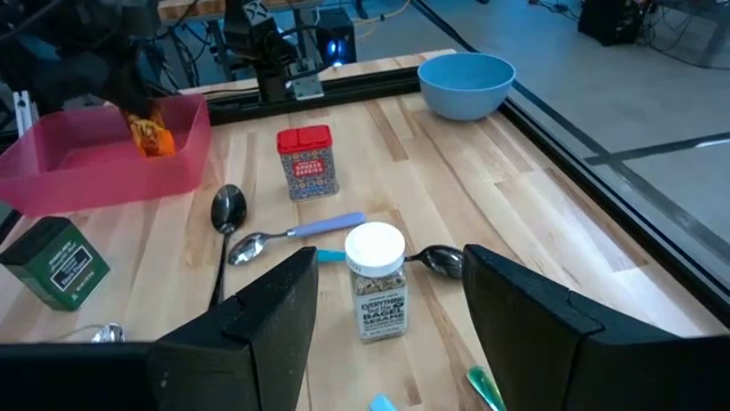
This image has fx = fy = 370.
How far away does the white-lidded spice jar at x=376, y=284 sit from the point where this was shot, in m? 0.278 m
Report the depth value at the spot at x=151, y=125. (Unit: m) 0.490 m
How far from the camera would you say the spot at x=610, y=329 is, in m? 0.062 m
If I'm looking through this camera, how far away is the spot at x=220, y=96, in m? 0.707 m
